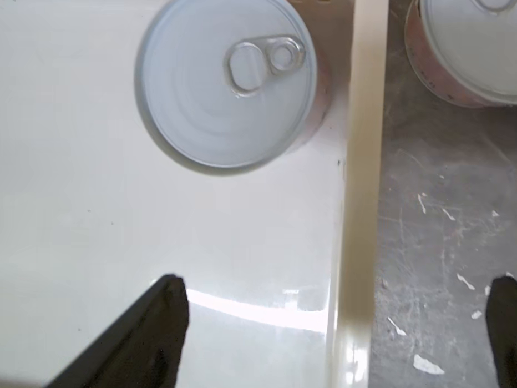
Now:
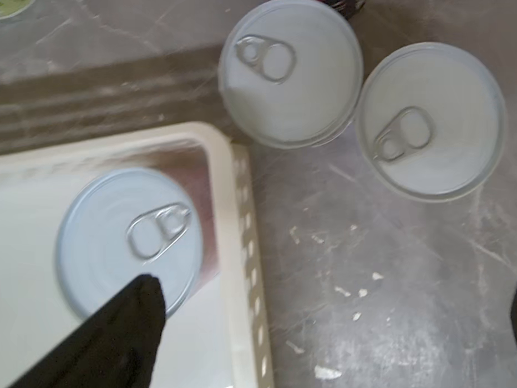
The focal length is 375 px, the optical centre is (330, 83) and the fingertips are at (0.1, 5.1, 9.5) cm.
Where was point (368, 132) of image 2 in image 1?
out of view
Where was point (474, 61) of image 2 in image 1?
out of view
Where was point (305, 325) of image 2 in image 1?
[414, 306]
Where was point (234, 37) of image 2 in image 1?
out of view
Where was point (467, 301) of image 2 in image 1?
out of view
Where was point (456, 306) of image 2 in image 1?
out of view
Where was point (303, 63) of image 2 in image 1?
out of view
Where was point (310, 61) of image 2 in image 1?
out of view
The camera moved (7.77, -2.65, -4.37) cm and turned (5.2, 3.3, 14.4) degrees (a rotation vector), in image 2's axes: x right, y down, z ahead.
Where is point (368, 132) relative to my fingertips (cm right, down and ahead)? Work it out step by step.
Match in image 1: out of view, so can't triangulate
Depth by eye ~ 19.5 cm
Right of the camera = (x - centre x) * depth / focal length = (368 - 330) * 19.5 / 375 = 2.0 cm
Down from the camera = (y - centre y) * depth / focal length = (132 - 83) * 19.5 / 375 = 2.5 cm
Offset = (right, down, depth) - fingertips = (2.0, 2.5, 19.5) - (0.1, 5.1, 9.5) = (1.9, -2.6, 10.0) cm
Would closing now pinch that exact spot? no
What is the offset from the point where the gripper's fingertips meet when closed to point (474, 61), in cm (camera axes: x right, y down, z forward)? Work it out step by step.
Match in image 1: out of view, so can't triangulate
Depth by eye ~ 19.5 cm
Right of the camera = (x - centre x) * depth / focal length = (474 - 330) * 19.5 / 375 = 7.5 cm
Down from the camera = (y - centre y) * depth / focal length = (61 - 83) * 19.5 / 375 = -1.1 cm
Offset = (right, down, depth) - fingertips = (7.5, -1.1, 19.5) - (0.1, 5.1, 9.5) = (7.4, -6.2, 10.0) cm
Would closing now pinch that exact spot? no
